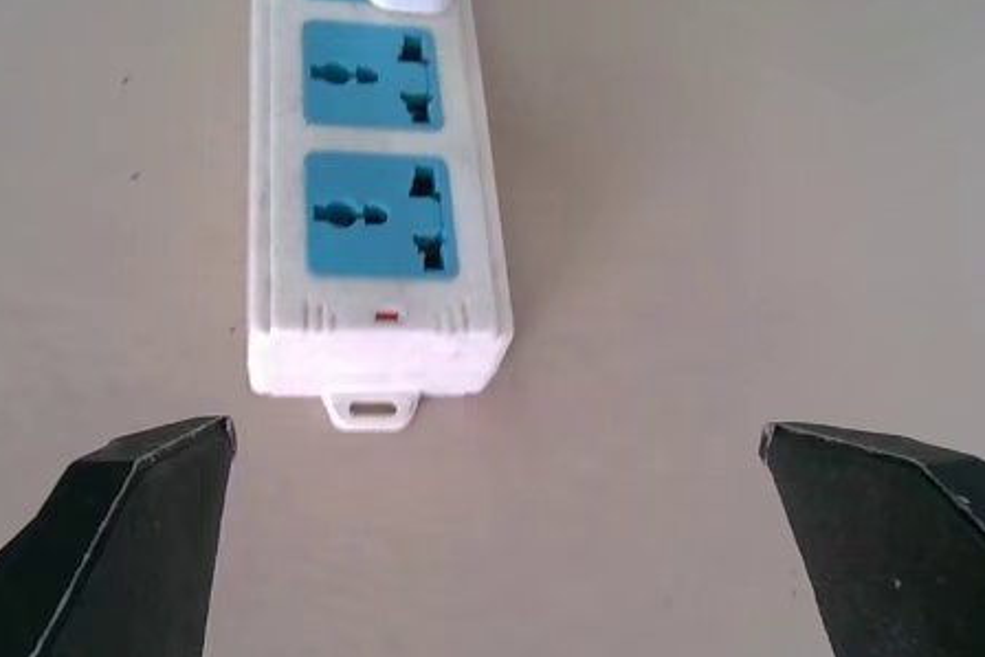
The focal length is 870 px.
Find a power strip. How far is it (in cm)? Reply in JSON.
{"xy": [379, 269], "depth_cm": 18.4}
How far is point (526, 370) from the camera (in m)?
0.23
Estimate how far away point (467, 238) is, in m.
0.19
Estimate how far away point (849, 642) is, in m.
0.09
